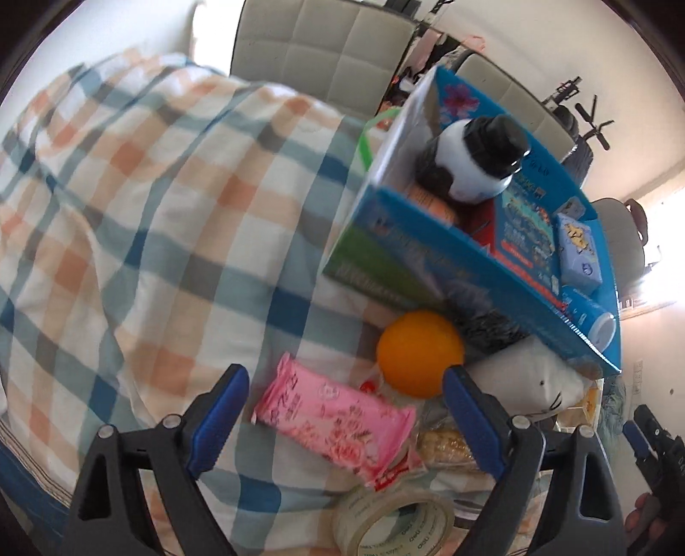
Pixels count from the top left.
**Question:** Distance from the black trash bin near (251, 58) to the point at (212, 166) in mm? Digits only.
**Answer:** black trash bin not visible

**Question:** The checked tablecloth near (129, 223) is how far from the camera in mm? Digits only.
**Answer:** 156

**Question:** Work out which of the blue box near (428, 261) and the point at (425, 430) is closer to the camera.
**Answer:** blue box near (428, 261)

